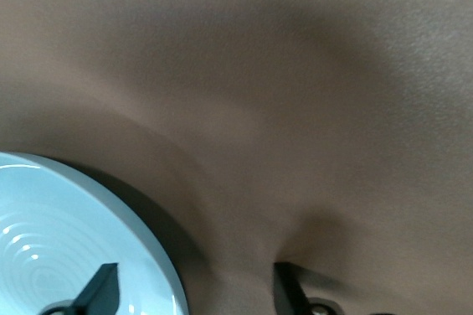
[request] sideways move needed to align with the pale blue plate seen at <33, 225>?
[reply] 9.0 centimetres left
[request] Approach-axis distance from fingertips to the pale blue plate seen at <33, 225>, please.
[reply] 1.7 centimetres
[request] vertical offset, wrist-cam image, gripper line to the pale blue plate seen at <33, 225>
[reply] 1.9 centimetres up
